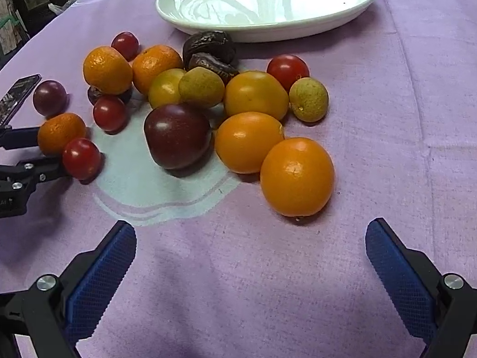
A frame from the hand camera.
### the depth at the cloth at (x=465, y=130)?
0.15 metres

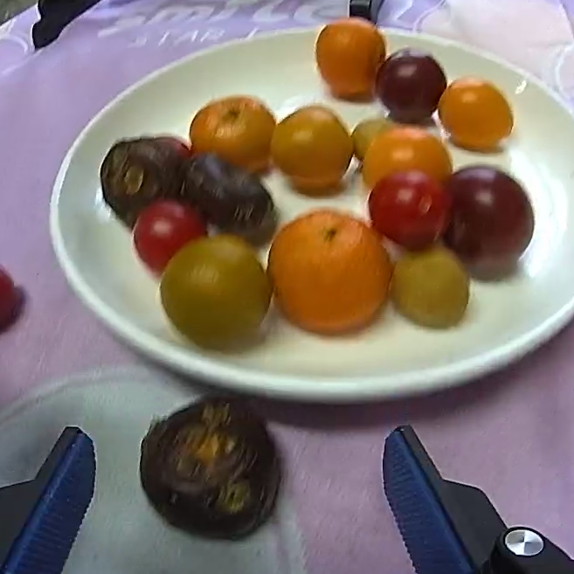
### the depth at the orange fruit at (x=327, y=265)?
0.18 metres

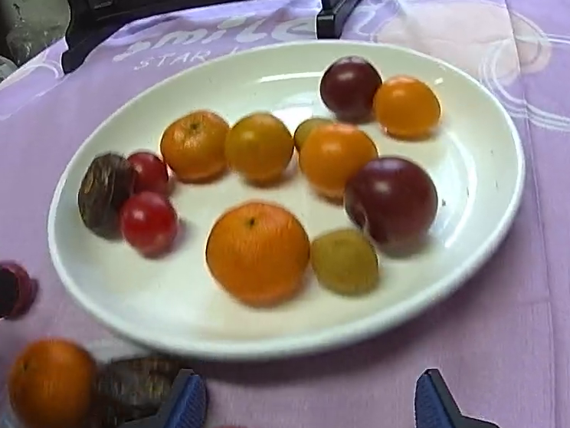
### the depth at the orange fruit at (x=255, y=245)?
0.19 metres

